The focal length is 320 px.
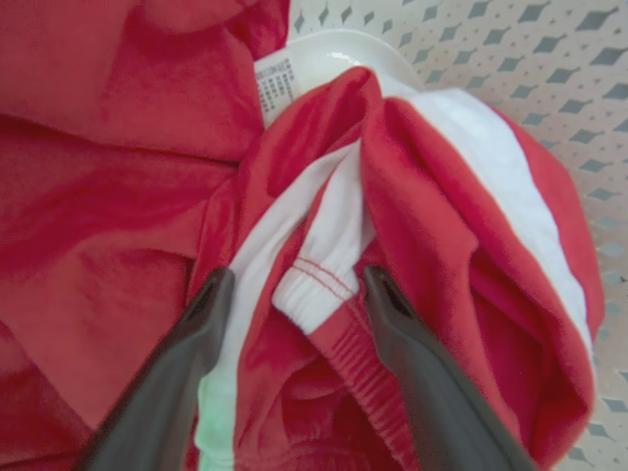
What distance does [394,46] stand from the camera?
0.507ft

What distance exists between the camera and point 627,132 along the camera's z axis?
11.0 centimetres

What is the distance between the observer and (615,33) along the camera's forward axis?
9.9 cm

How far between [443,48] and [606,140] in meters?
0.071

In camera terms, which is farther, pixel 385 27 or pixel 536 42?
pixel 385 27

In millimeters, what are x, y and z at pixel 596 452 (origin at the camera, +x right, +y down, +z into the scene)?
(102, 78, 112)

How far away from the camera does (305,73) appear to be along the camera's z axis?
161 mm

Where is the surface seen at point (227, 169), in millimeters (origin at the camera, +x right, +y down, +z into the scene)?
(-35, -27, 129)

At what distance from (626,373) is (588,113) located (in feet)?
0.319

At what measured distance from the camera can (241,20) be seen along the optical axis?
127 millimetres

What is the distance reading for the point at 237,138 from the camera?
130 millimetres

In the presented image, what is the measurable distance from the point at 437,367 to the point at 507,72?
0.393 ft

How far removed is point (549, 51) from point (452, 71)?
0.038 m

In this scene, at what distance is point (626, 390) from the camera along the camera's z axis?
11.7 centimetres

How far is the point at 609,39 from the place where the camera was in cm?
10.1

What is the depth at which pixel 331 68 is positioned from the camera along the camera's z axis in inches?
6.54

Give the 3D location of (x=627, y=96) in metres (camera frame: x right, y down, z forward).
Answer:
(0.100, -0.045, 0.105)

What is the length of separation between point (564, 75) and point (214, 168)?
0.429 feet

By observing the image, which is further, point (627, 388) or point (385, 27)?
point (385, 27)
